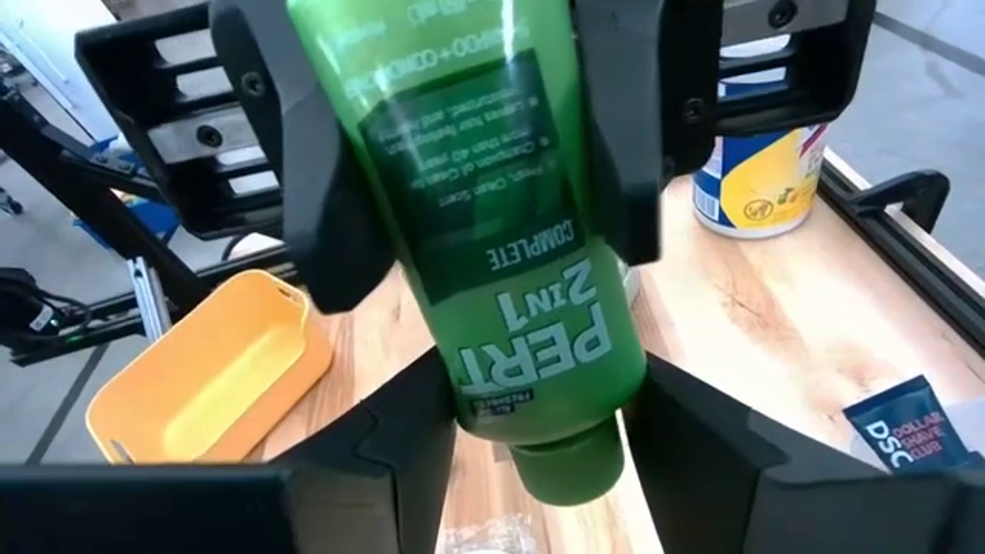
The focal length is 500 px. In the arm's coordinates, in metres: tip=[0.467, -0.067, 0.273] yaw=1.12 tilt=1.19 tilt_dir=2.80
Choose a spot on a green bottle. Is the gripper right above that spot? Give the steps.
Green bottle: pixel (450, 77)
Spot straight below the gripper: (541, 364)
Error right in the image: about 0.001 m
Error up in the image: about -0.002 m
Image right, in the arm's axes = (cos(yaw), sin(yaw)) = (cos(1.12), sin(1.12)) = (0.436, 0.900)
Image up, in the arm's axes = (-sin(yaw), cos(yaw)) = (-0.900, 0.436)
Move = error right * image right + error up * image up = 0.001 * (0.436, 0.900) + (-0.002) * (-0.900, 0.436) = (0.002, 0.000) m
Goal = tip + move = (0.467, -0.067) + (0.002, 0.000) = (0.469, -0.067) m
Length of the move = sqrt(0.002^2 + 0.000^2) = 0.002 m
Lined up (within 0.02 m)? 0.002 < 0.02, so yes
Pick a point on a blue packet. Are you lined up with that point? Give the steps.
Blue packet: pixel (901, 422)
Spot straight below the gripper: (541, 364)
Error right in the image: about 0.162 m
Error up in the image: about 0.076 m (as if seen from straight overhead; perspective puts the point's pixel below the landing spot)
Image right, in the arm's axes = (cos(yaw), sin(yaw)) = (cos(1.12), sin(1.12)) = (0.436, 0.900)
Image up, in the arm's axes = (-sin(yaw), cos(yaw)) = (-0.900, 0.436)
Move = error right * image right + error up * image up = 0.162 * (0.436, 0.900) + 0.076 * (-0.900, 0.436) = (0.002, 0.179) m
Goal = tip + move = (0.467, -0.067) + (0.002, 0.179) = (0.469, 0.112) m
Length of the move = sqrt(0.002^2 + 0.179^2) = 0.179 m
Lined up (within 0.02 m)? 0.179 >= 0.02, so no
